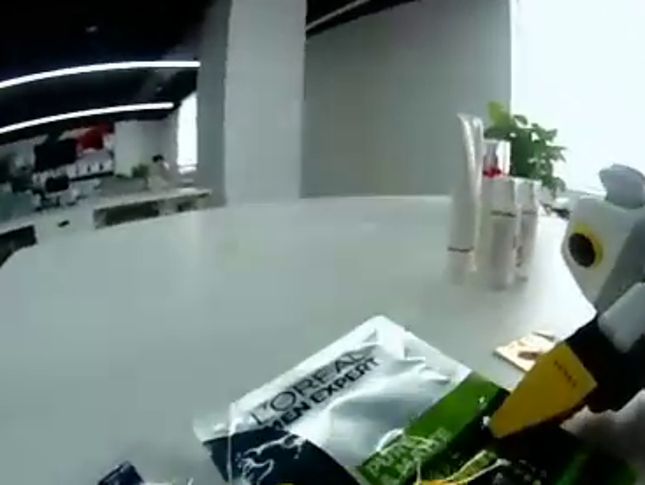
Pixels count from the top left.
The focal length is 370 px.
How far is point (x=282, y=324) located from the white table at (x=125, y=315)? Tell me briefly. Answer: Around 15.0 centimetres.
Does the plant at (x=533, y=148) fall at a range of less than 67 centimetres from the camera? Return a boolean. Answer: false
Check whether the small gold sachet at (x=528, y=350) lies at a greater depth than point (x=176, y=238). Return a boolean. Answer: false
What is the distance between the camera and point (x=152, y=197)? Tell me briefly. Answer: Roughly 253.1 centimetres.
